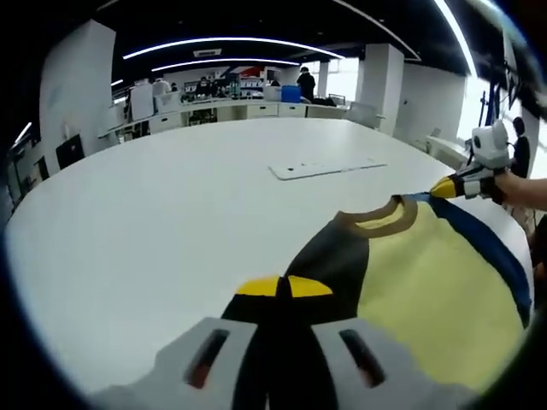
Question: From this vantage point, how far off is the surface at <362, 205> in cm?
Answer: It's about 25 cm away.

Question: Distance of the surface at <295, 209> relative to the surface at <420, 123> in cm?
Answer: It comes to 490 cm.

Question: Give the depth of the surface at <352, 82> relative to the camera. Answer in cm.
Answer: 399 cm, roughly.

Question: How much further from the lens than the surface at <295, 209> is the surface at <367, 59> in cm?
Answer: Depth difference is 268 cm.

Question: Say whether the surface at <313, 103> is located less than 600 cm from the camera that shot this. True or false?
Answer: true

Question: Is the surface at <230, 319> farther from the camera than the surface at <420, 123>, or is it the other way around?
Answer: The more distant is the surface at <420, 123>.

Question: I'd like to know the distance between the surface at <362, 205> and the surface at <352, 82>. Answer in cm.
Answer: I get 536 cm.

